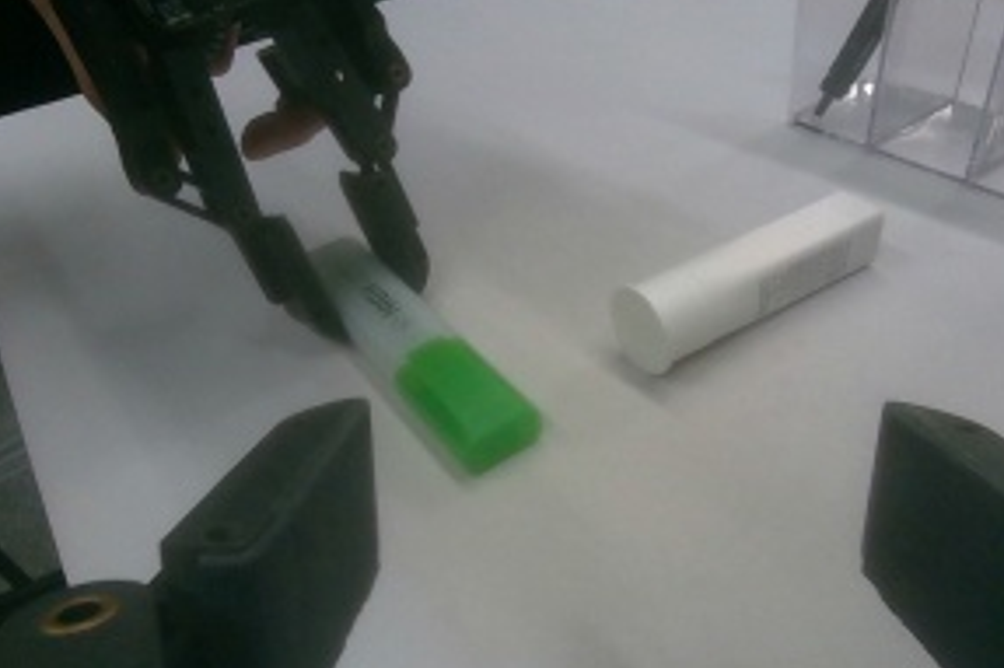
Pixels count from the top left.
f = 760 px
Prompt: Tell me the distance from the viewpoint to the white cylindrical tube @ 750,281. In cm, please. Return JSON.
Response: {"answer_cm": 21.6}

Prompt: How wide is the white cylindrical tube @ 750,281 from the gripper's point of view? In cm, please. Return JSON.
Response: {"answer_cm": 2.6}

